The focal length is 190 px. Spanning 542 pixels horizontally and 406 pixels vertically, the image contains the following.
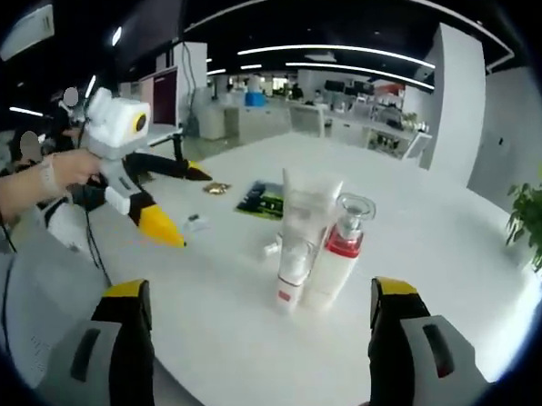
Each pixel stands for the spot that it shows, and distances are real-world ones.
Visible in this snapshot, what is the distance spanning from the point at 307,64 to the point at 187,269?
580.8 cm

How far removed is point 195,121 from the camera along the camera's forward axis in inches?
141.41

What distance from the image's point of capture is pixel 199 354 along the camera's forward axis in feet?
0.560

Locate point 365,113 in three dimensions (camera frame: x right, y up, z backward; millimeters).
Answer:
(1919, 1768, -3252)

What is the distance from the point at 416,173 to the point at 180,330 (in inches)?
40.65

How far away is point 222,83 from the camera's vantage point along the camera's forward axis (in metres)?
4.202

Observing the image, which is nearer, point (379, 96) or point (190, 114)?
point (190, 114)

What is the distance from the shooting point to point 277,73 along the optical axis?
4414 millimetres

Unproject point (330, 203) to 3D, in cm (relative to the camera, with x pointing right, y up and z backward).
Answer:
(5.7, 0.0, -17.9)

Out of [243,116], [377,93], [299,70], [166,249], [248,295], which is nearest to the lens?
[248,295]

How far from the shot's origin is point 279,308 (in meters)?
0.242

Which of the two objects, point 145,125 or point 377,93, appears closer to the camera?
point 145,125

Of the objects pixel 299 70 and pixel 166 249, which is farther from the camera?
pixel 299 70

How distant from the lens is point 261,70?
4.301 meters

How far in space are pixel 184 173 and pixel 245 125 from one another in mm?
2880

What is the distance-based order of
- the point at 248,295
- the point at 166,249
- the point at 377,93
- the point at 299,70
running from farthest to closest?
the point at 299,70 → the point at 377,93 → the point at 166,249 → the point at 248,295

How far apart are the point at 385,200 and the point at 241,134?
2.860 m

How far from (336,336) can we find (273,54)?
18.661 ft

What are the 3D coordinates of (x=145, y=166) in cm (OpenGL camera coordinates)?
(-16.5, 4.7, -21.1)

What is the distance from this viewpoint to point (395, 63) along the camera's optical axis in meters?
3.348

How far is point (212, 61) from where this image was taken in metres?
3.848

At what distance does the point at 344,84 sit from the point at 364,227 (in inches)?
210.23

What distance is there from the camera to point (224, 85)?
4.234 meters
